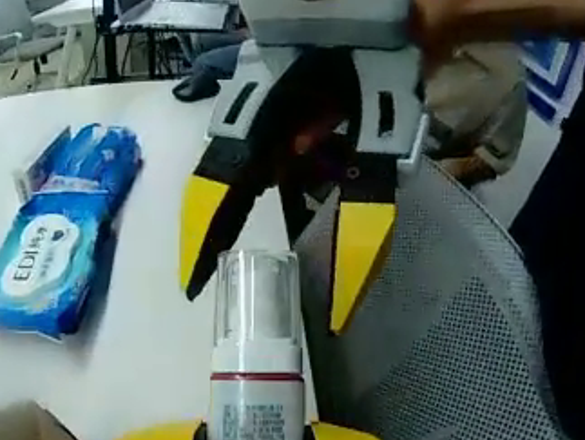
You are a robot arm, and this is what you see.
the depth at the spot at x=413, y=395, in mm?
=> approx. 263 mm
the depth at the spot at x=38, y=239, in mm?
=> approx. 318 mm
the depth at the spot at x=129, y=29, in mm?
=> approx. 757 mm
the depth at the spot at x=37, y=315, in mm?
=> approx. 254 mm
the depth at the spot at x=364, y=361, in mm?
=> approx. 313 mm
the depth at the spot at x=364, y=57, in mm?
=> approx. 163 mm
